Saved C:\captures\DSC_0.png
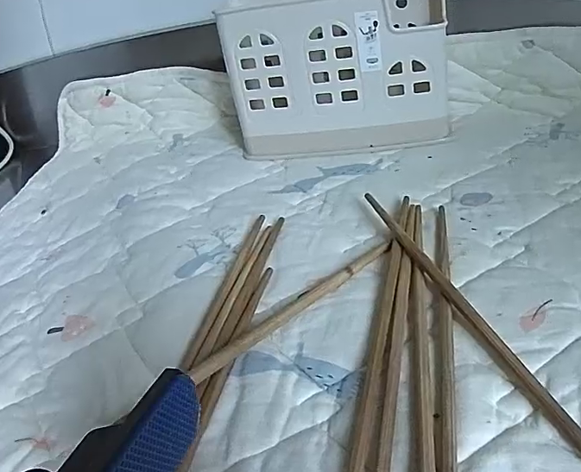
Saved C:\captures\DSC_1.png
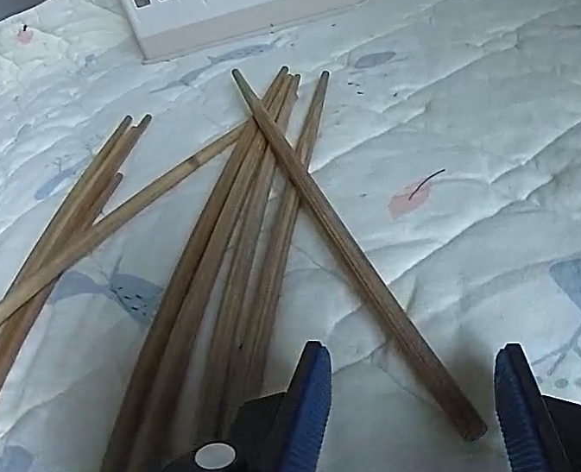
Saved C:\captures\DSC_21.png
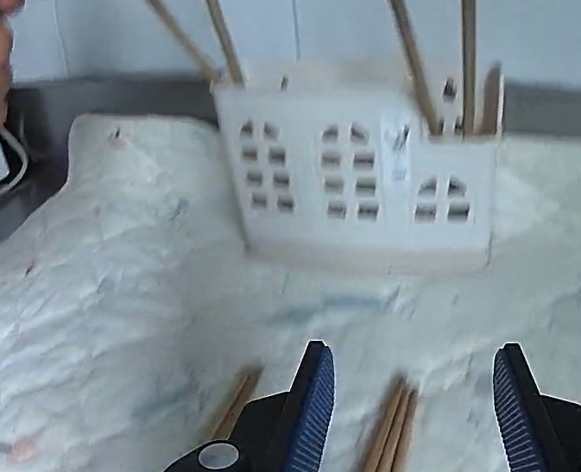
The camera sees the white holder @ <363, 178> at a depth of 13.7 inches.
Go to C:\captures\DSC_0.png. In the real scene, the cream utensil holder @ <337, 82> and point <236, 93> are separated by 3.7 inches, point to point.
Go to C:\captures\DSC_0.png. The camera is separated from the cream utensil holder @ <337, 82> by 17.1 inches.
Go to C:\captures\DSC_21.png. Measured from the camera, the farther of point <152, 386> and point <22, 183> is point <22, 183>.
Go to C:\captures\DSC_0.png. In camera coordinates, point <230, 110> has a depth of 22.6 inches.
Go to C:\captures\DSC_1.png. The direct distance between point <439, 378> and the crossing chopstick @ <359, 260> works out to 2.0 inches.
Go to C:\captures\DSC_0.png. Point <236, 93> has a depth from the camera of 18.3 inches.
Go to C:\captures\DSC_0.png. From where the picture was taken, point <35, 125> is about 28.2 inches away.
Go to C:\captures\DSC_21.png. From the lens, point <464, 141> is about 12.4 inches away.
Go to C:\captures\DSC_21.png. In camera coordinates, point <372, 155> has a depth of 13.2 inches.
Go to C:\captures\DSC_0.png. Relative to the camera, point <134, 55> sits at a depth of 23.3 inches.
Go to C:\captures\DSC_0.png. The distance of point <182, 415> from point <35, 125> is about 28.9 inches.
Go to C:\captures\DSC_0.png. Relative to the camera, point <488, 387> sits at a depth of 9.3 inches.
